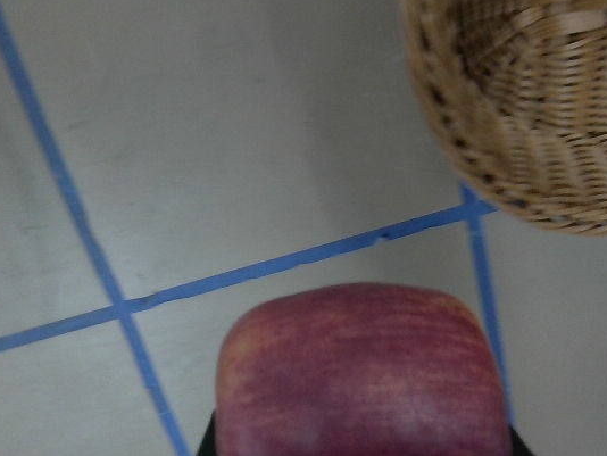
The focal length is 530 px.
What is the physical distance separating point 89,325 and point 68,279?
3.5cm

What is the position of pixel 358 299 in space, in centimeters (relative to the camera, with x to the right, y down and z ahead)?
(1.6, 2.1, 15.1)

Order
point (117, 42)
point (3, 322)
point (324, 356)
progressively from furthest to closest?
point (3, 322) → point (117, 42) → point (324, 356)

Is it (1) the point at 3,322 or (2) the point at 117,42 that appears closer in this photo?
(2) the point at 117,42

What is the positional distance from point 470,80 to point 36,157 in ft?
0.845

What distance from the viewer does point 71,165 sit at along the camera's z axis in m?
0.320

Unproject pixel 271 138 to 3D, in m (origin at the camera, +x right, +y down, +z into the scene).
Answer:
(-0.019, -0.054, 0.317)

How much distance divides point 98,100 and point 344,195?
155 millimetres

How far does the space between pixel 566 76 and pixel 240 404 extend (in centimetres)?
27.2

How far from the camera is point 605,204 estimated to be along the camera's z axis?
0.273m

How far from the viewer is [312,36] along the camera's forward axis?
0.987 ft

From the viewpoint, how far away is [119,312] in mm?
350

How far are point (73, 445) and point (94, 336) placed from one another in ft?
0.304

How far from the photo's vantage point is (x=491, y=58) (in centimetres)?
29.9

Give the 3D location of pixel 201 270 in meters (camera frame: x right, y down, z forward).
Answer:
(-0.065, 0.027, 0.342)

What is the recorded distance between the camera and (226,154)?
1.049 ft

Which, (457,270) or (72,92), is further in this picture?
(457,270)

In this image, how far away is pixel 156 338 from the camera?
0.356 meters

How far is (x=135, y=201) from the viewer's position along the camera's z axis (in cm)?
32.7

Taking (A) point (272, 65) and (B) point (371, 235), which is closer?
(A) point (272, 65)

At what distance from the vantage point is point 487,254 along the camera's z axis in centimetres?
34.2

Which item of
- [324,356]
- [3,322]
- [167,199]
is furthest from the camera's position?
[3,322]

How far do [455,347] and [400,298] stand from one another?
21mm
